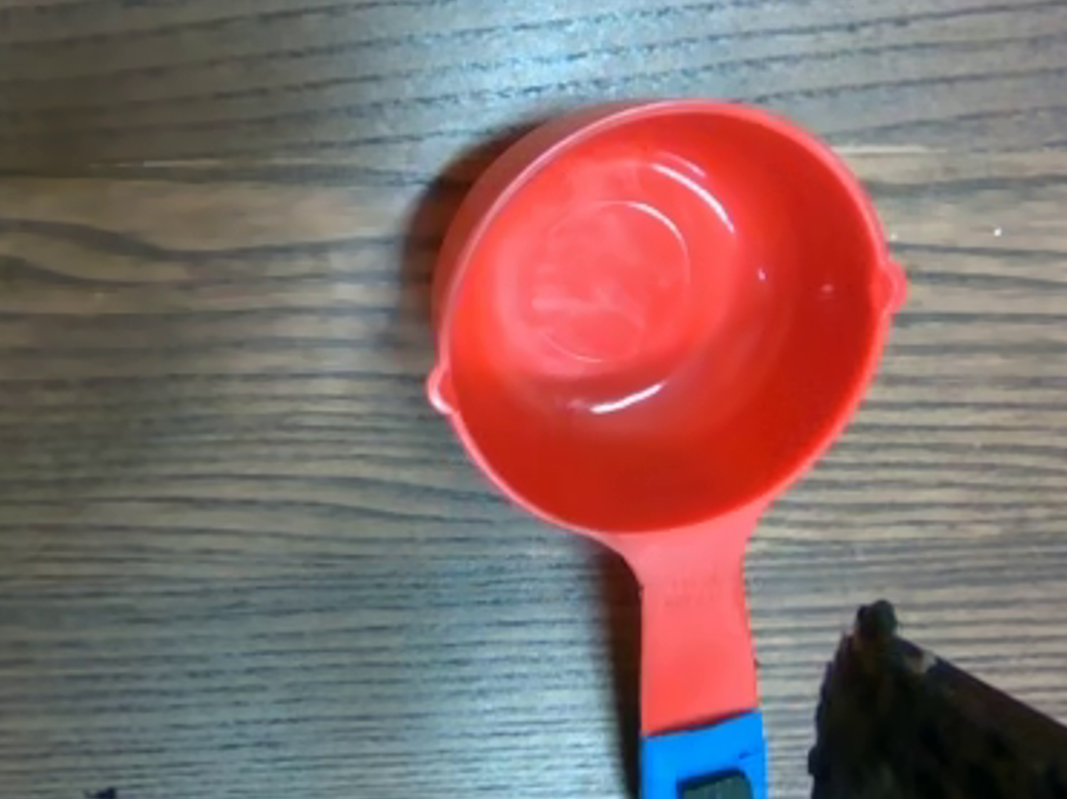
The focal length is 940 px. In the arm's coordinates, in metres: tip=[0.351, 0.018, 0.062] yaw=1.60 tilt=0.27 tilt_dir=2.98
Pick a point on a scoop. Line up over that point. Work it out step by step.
Scoop: pixel (671, 280)
Going straight down, the gripper lands at: (370, 459)
Error right in the image ~ 0.048 m
Error up in the image ~ 0.033 m
Image right, in the arm's axes = (cos(yaw), sin(yaw)) = (cos(1.60), sin(1.60)) = (-0.029, 1.000)
Image up, in the arm's axes = (-sin(yaw), cos(yaw)) = (-1.000, -0.029)
Move = error right * image right + error up * image up = 0.048 * (-0.029, 1.000) + 0.033 * (-1.000, -0.029) = (-0.034, 0.047) m
New position = tip + move = (0.351, 0.018) + (-0.034, 0.047) = (0.317, 0.065) m
Length of the move = sqrt((-0.034)**2 + 0.047**2) = 0.058 m
Lined up already (within 0.02 m)? 0.058 >= 0.02, so no
